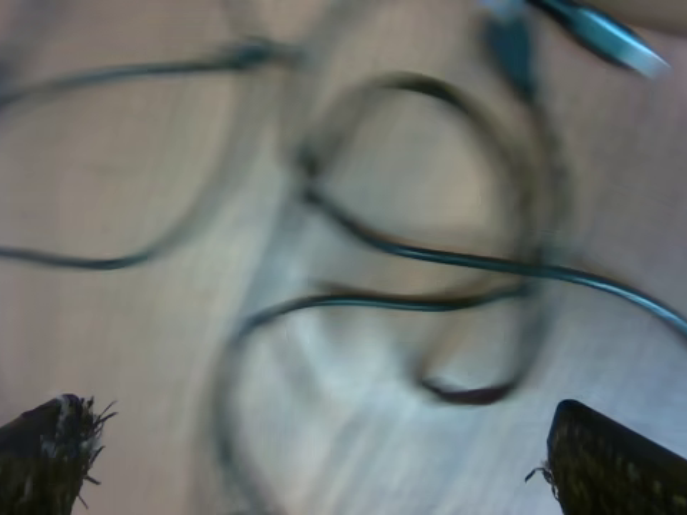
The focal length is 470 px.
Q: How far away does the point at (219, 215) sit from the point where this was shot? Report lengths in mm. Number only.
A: 210
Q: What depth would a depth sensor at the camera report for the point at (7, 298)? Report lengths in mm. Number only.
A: 235
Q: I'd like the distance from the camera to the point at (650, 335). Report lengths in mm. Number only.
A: 181
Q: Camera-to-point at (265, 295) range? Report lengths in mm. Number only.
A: 208
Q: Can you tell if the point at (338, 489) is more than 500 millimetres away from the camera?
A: Nope
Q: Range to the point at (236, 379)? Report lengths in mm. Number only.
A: 214
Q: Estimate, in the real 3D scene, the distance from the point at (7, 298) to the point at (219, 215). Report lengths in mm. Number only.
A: 128
